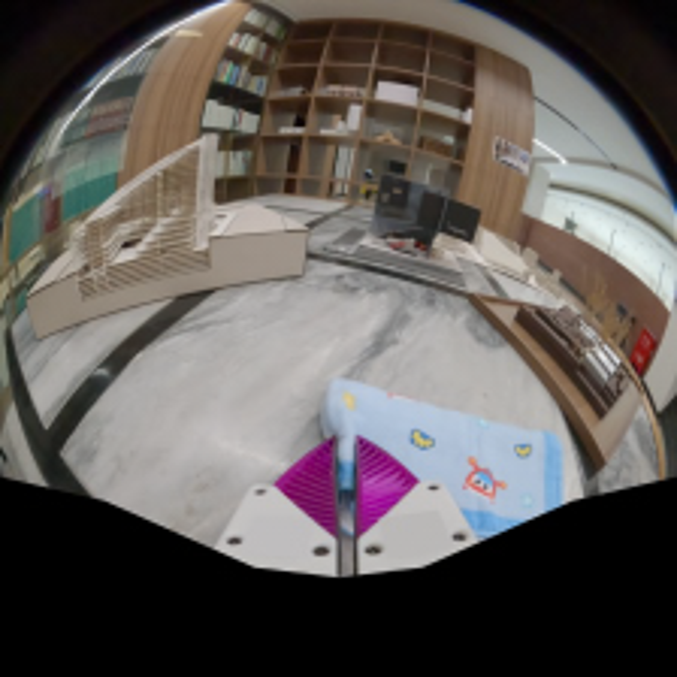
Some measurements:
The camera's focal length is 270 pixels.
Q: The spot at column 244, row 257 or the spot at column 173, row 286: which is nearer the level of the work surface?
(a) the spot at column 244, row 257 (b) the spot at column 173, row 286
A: (b) the spot at column 173, row 286
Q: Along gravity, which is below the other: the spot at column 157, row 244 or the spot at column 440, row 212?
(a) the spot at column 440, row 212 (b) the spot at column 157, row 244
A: (b) the spot at column 157, row 244
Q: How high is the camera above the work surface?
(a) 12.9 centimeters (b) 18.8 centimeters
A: (b) 18.8 centimeters
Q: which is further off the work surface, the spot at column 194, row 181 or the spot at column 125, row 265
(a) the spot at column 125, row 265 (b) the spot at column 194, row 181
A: (b) the spot at column 194, row 181
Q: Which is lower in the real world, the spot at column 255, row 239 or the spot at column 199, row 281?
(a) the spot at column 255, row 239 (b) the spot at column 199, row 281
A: (b) the spot at column 199, row 281
